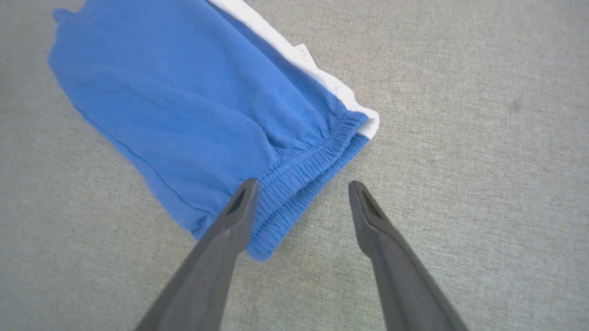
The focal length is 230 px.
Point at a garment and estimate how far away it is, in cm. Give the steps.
Pixel: (185, 78)
Edges: (134, 165), (261, 18)
Apparent size = sqrt((261 - 134)^2 + (165 - 18)^2) = 194 px
True size ≈ 15.1 cm
Depth = focal length * true size / apparent size = 230 * 15.1 / 194 = 17.9 cm
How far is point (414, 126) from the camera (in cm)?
15.8
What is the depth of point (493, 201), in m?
0.14
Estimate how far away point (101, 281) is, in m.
0.16
